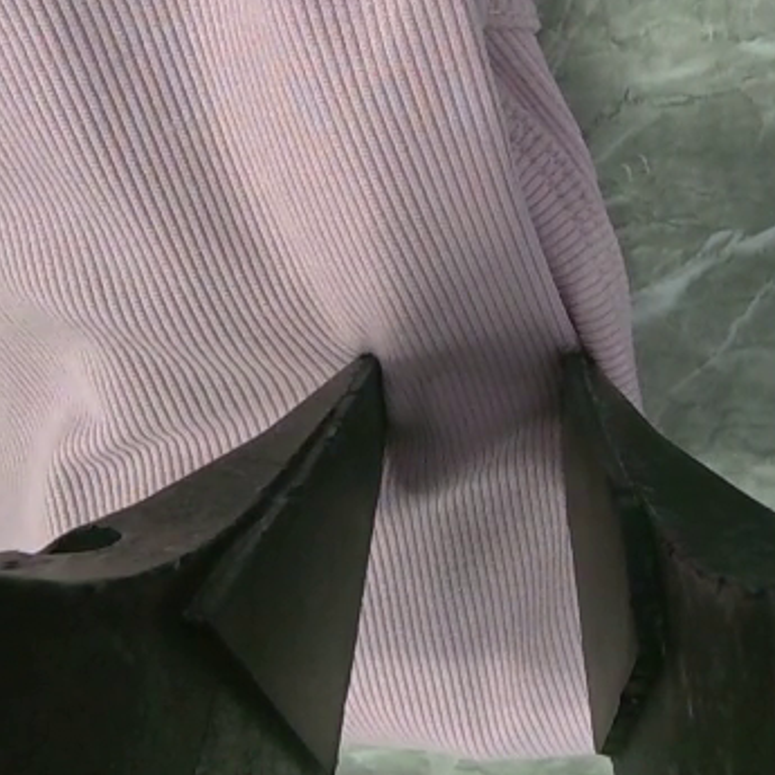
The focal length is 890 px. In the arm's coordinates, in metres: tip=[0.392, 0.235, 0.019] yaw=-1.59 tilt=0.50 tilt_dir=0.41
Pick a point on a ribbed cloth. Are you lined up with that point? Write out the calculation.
Ribbed cloth: pixel (167, 115)
Where the gripper would land: (471, 378)
Offset right in the image ~ -0.048 m
Offset up in the image ~ 0.044 m
Image right, in the arm's axes = (cos(yaw), sin(yaw)) = (cos(-1.59), sin(-1.59)) = (-0.019, -1.000)
Image up, in the arm's axes = (-sin(yaw), cos(yaw)) = (1.000, -0.019)
Move = offset right * image right + offset up * image up = -0.048 * (-0.019, -1.000) + 0.044 * (1.000, -0.019) = (0.045, 0.047) m
Goal = tip + move = (0.392, 0.235) + (0.045, 0.047) = (0.437, 0.282) m
Length of the move = sqrt(0.045**2 + 0.047**2) = 0.065 m
Lined up (within 0.02 m)? 0.065 >= 0.02, so no
